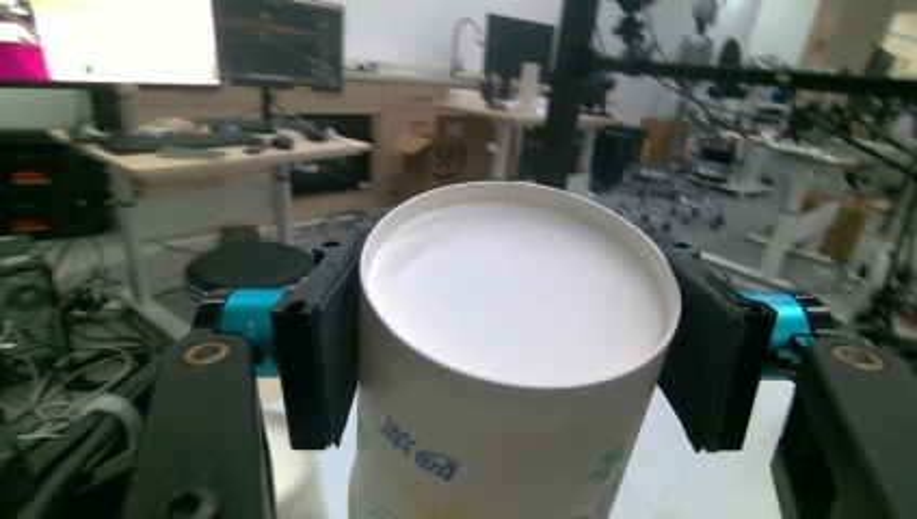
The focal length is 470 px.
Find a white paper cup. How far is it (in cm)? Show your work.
Position in the image: (517, 357)
Endpoints: (360, 346), (662, 361)
Span in the image = sqrt((662 - 360)^2 + (361 - 346)^2) = 302 px
Real span: about 5.0 cm
Distance = focal length * real span / span in the image = 470 * 5.0 / 302 = 7.8 cm
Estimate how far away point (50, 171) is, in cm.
205.4
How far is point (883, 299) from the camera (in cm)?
154.0
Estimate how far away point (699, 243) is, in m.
3.018
